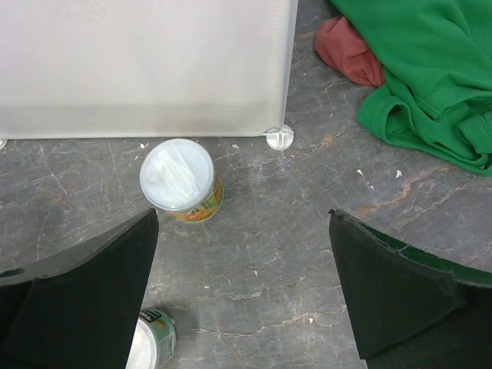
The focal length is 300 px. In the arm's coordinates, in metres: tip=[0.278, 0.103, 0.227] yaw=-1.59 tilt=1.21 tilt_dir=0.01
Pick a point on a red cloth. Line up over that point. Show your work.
Red cloth: pixel (350, 50)
Spot straight below the gripper: (258, 257)
Gap right in the image: about 0.121 m
Gap up in the image: about 0.250 m
Image right, in the arm's axes = (cos(yaw), sin(yaw)) = (cos(-1.59), sin(-1.59)) = (-0.019, -1.000)
Image up, in the arm's axes = (-sin(yaw), cos(yaw)) = (1.000, -0.019)
Move = gap right * image right + gap up * image up = 0.121 * (-0.019, -1.000) + 0.250 * (1.000, -0.019) = (0.248, -0.126) m
Target = tip + move = (0.278, 0.103) + (0.248, -0.126) = (0.526, -0.023) m
Distance to move = sqrt(0.248^2 + (-0.126)^2) = 0.278 m
Lined up before moving (within 0.02 m)? 0.278 >= 0.02, so no
